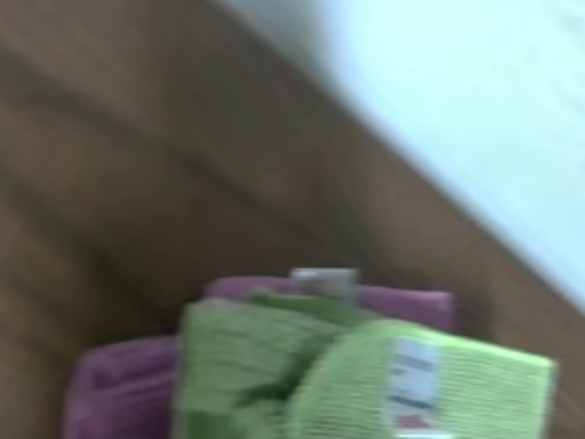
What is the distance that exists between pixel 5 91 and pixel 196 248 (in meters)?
0.084

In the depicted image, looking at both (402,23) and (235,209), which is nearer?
(235,209)

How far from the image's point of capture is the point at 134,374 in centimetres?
23.0

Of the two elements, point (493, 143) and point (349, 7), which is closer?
point (349, 7)

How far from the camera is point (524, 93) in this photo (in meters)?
0.313

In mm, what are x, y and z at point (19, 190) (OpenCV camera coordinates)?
(-90, -9, 245)

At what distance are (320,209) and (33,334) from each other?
126mm

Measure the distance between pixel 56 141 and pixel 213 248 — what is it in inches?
2.64

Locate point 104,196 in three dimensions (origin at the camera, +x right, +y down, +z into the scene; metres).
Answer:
(-0.067, -0.008, 0.258)

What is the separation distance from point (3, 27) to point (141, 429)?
0.483ft

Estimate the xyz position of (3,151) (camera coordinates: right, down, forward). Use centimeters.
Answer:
(-9.6, -2.2, 24.5)

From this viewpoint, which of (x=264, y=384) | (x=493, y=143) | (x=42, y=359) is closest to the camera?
(x=264, y=384)

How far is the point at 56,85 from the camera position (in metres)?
0.260

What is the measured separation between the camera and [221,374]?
0.192m

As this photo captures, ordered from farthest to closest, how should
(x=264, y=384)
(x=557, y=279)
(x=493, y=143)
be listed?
(x=557, y=279) → (x=493, y=143) → (x=264, y=384)

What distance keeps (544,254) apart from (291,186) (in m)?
0.168

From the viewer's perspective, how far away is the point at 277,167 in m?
0.296

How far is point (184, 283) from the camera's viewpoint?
26.5cm

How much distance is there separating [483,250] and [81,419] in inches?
8.50

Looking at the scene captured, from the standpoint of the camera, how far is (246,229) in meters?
0.283

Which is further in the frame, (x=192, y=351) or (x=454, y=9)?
(x=454, y=9)

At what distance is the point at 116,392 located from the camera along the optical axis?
8.78 inches

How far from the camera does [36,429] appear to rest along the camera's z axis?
22.9 centimetres
